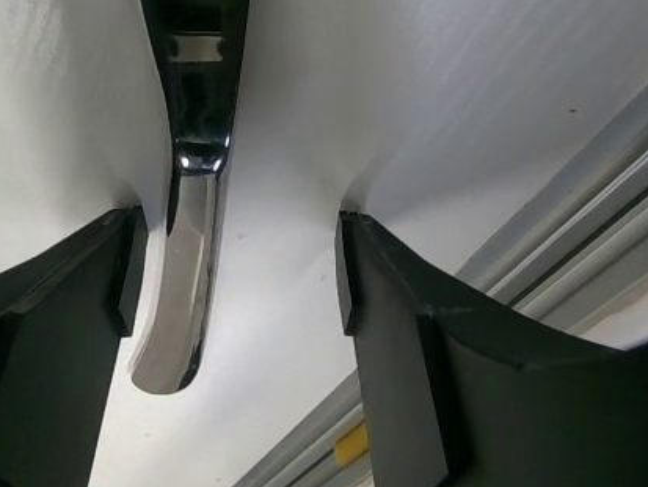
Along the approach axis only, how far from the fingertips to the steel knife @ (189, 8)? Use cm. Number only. 0.6
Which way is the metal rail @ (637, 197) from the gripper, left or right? right
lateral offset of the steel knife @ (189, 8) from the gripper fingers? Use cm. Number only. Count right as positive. -0.6
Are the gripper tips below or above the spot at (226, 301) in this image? above
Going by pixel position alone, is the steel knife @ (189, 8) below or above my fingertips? above
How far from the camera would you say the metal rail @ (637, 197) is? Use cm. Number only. 15.4
